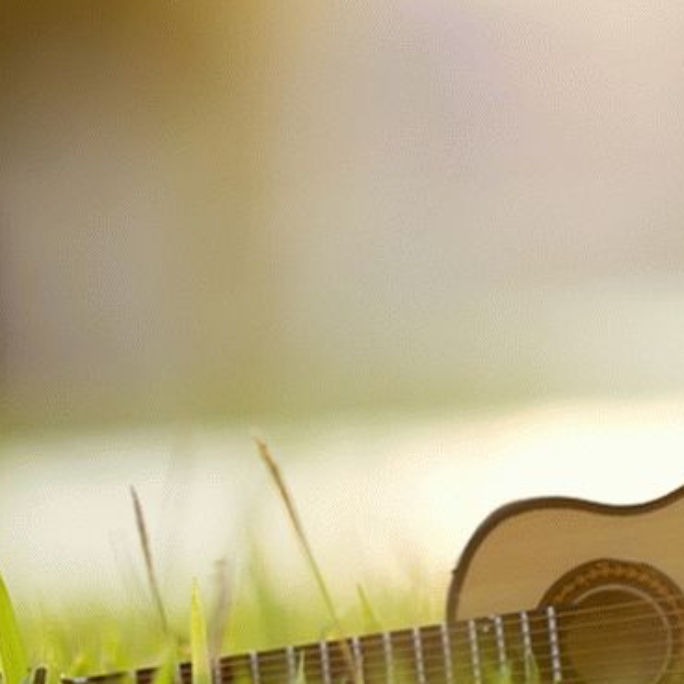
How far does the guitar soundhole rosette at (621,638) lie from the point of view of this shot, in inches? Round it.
19 in or so.
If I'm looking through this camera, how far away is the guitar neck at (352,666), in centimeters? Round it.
Looks like 49 cm.
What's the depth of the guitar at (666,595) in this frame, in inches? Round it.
Roughly 19 in from the viewpoint.
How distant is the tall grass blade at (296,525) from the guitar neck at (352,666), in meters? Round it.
Around 0.03 m, point to point.
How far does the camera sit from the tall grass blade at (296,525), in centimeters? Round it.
Estimated at 49 cm.
